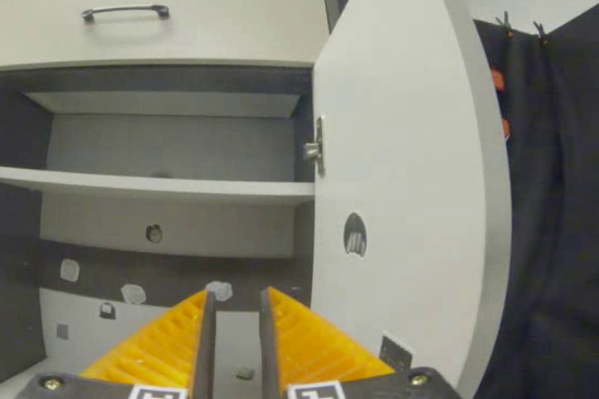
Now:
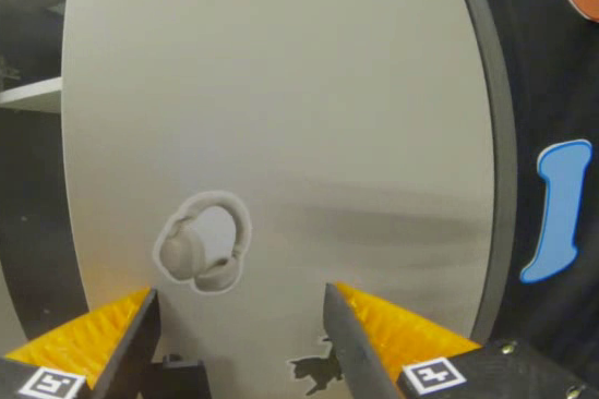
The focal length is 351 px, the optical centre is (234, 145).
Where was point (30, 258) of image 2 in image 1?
out of view
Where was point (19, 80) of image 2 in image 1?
out of view
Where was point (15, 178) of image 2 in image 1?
out of view
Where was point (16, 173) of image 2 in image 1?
out of view
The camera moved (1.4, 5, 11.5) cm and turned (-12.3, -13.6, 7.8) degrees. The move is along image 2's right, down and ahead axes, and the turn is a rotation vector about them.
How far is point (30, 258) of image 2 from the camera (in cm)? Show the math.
Same point in image 1: out of view, so can't triangulate
Depth ≈ 39.1 cm
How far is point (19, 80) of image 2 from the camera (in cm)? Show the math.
Same point in image 1: out of view, so can't triangulate
Depth ≈ 38.9 cm
